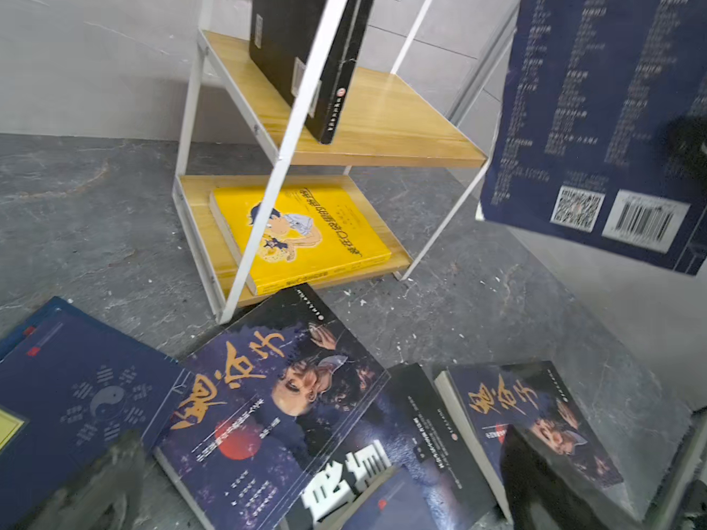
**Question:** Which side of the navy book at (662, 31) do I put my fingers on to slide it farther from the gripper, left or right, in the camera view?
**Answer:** left

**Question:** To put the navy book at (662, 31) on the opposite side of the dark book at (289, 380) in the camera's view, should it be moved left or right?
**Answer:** left

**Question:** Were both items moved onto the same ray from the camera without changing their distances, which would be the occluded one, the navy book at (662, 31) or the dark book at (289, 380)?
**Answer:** the dark book

